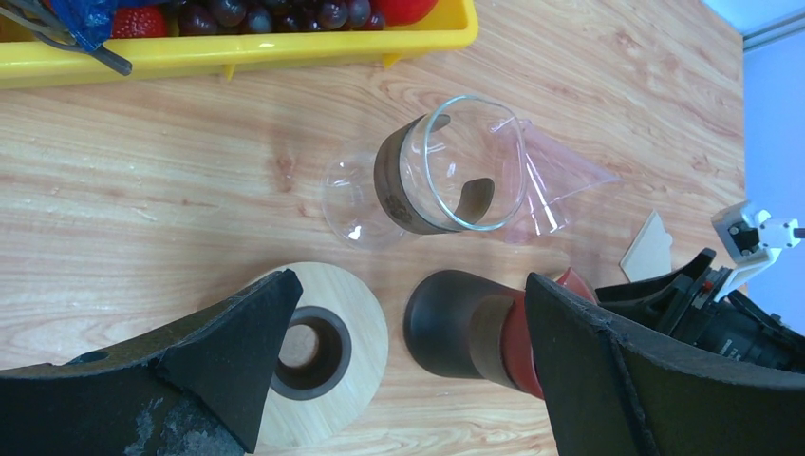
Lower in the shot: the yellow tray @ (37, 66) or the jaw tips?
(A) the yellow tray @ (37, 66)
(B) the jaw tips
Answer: (B) the jaw tips
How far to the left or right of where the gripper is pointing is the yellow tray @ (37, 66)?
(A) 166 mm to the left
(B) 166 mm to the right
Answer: (A) 166 mm to the left
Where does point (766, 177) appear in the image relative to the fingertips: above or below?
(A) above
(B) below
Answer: (A) above
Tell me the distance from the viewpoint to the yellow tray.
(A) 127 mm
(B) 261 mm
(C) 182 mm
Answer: (C) 182 mm
